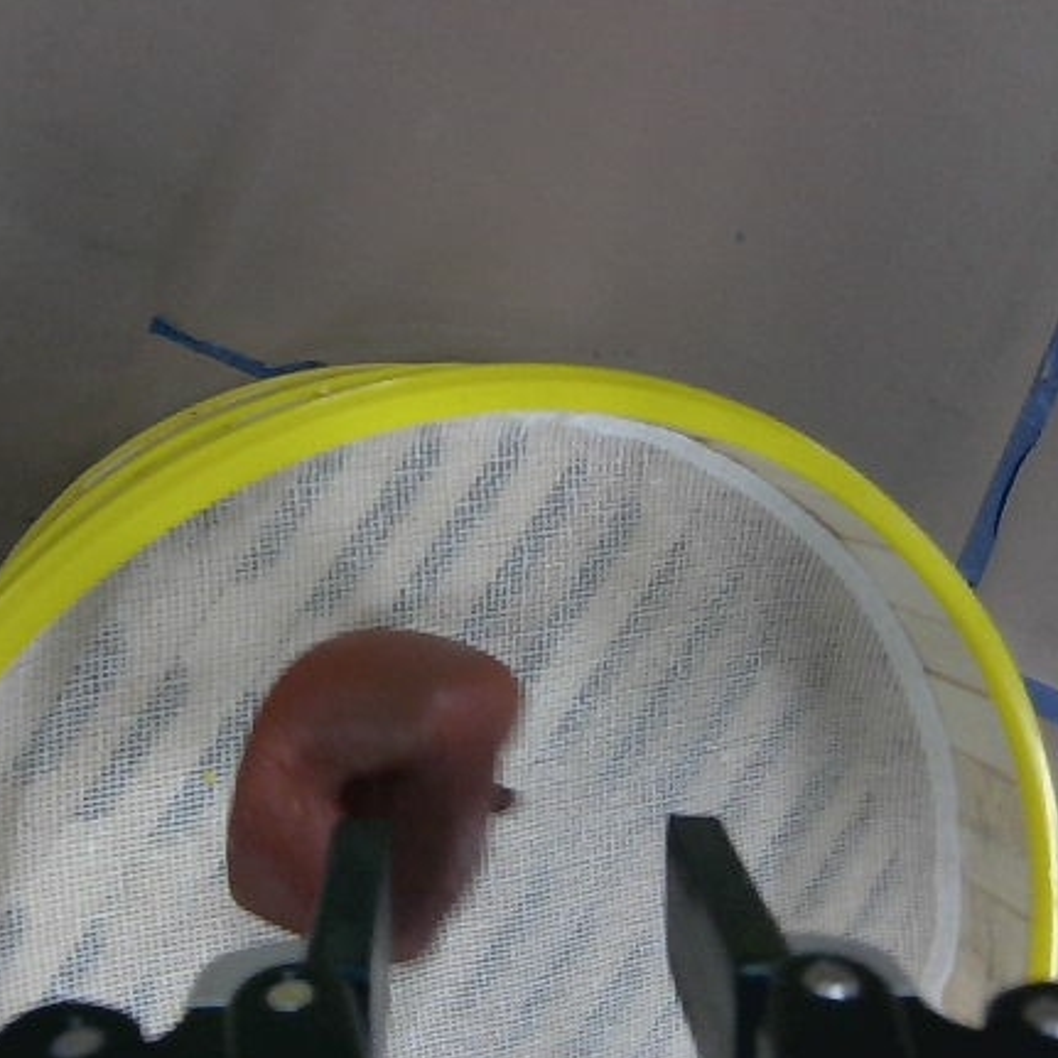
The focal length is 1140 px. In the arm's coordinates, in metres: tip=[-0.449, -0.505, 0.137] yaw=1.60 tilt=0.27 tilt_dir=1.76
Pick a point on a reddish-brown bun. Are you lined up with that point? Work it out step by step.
Reddish-brown bun: pixel (381, 720)
Spot straight below the gripper: (486, 844)
Gap right in the picture: about -0.016 m
Gap up in the picture: about 0.021 m
Picture right, in the arm's axes = (cos(yaw), sin(yaw)) = (cos(1.60), sin(1.60)) = (-0.029, 1.000)
Picture up, in the arm's axes = (-sin(yaw), cos(yaw)) = (-1.000, -0.029)
Move = gap right * picture right + gap up * picture up = -0.016 * (-0.029, 1.000) + 0.021 * (-1.000, -0.029) = (-0.021, -0.017) m
New position = tip + move = (-0.449, -0.505) + (-0.021, -0.017) = (-0.470, -0.522) m
Distance to move = sqrt((-0.021)^2 + (-0.017)^2) = 0.027 m
Lined up (within 0.02 m)? 0.027 >= 0.02, so no
